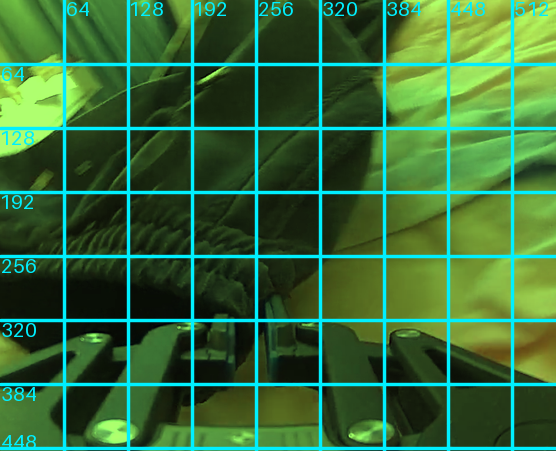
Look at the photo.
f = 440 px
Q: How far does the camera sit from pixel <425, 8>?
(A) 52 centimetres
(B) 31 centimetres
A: A
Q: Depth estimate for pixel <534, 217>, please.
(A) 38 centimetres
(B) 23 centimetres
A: B
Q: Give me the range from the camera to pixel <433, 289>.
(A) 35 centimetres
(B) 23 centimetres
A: B
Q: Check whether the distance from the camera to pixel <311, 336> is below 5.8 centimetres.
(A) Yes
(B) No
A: B
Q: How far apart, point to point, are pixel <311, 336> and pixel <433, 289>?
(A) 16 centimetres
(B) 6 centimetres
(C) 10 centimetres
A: A
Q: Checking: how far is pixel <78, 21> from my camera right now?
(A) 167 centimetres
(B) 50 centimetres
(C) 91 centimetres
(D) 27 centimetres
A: A
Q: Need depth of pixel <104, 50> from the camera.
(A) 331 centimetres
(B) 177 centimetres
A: B
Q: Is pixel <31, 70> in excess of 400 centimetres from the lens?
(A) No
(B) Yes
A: A
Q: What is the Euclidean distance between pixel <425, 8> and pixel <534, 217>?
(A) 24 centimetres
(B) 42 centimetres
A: B
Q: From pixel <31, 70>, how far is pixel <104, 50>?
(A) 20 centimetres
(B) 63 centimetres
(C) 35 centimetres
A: C
